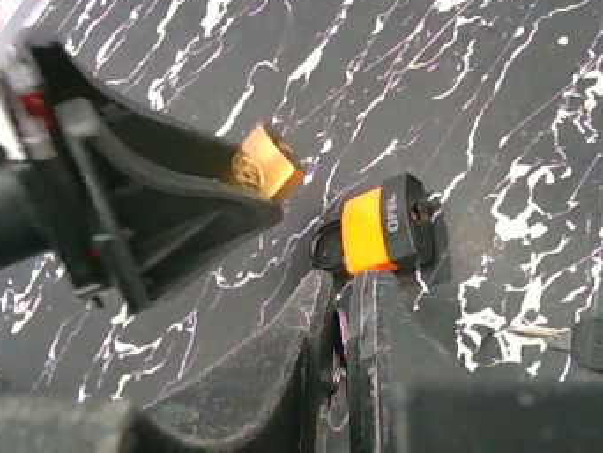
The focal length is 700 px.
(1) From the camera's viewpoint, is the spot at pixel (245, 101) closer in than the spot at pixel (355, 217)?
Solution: No.
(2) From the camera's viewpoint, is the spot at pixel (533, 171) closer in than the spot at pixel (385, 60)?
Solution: Yes.
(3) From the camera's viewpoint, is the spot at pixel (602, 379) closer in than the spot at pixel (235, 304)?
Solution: Yes.
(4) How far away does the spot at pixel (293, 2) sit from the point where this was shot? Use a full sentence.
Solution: The camera's distance to the spot at pixel (293, 2) comes out to 0.483 m.
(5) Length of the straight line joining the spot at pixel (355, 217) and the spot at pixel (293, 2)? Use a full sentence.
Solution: Between the spot at pixel (355, 217) and the spot at pixel (293, 2), the distance is 0.202 m.
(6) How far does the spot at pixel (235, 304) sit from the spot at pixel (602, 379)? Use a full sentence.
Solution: Between the spot at pixel (602, 379) and the spot at pixel (235, 304), the distance is 0.213 m.
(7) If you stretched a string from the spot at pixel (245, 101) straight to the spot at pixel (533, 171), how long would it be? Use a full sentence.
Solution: The distance of the spot at pixel (245, 101) from the spot at pixel (533, 171) is about 0.219 m.
